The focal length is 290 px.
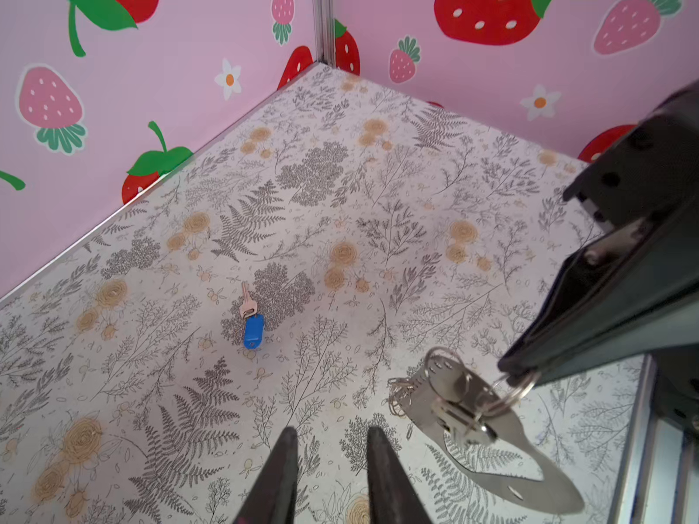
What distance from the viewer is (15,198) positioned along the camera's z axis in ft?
1.226

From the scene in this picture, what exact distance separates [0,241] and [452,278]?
622 millimetres

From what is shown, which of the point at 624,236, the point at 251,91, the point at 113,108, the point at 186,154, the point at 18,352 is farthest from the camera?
the point at 251,91

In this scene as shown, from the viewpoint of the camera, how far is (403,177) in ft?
1.669

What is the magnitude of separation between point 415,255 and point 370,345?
14.3cm

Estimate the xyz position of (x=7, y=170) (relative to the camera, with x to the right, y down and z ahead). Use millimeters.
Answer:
(-439, -111, 357)

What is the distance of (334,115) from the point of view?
59.9cm

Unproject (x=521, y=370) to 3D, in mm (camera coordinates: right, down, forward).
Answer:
(59, 35, 102)

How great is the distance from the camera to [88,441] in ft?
0.981

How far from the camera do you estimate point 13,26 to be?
31.9 centimetres

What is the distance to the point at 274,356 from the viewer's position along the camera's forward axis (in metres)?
0.350

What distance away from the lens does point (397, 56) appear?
661 millimetres

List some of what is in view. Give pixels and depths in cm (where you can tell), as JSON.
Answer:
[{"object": "small silvery key", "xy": [247, 299], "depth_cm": 38.5}, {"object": "fern-and-rose printed table", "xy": [380, 204], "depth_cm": 47.8}, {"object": "keyring", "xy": [548, 494]}, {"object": "glossy blue plastic tag", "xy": [253, 331], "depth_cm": 35.6}]

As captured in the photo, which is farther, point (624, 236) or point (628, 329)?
point (624, 236)

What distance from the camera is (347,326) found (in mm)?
372

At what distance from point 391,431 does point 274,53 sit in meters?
0.693

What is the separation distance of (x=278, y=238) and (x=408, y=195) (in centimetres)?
21.9

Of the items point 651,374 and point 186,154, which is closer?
point 651,374
